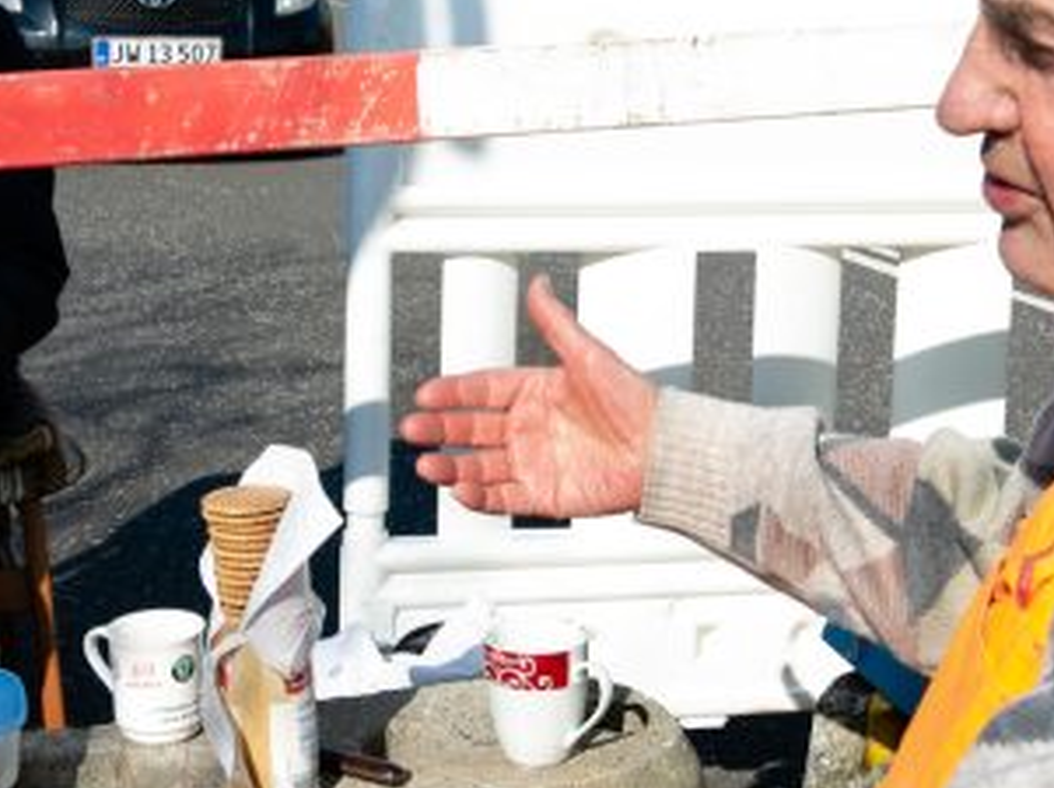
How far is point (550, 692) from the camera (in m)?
2.764
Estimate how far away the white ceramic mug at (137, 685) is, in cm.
276.6
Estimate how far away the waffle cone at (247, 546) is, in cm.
266.0
